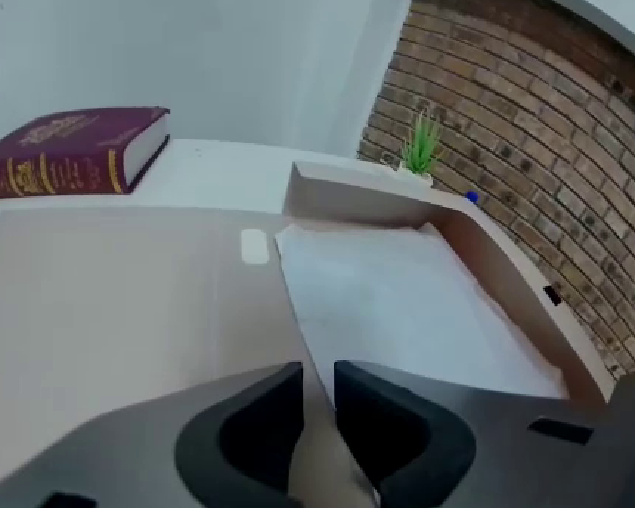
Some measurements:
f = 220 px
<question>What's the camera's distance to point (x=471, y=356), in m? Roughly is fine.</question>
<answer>0.14 m or so.</answer>
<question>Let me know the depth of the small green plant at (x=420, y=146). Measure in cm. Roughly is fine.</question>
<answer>Estimated at 28 cm.</answer>
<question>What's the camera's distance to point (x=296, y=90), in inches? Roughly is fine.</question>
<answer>The depth is 25 in.</answer>
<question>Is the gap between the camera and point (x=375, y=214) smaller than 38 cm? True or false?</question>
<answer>true</answer>
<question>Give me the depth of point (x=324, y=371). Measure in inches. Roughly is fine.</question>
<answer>Its depth is about 4 in.</answer>
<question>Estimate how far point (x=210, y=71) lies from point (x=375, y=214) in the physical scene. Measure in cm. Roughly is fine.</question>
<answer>I get 56 cm.</answer>
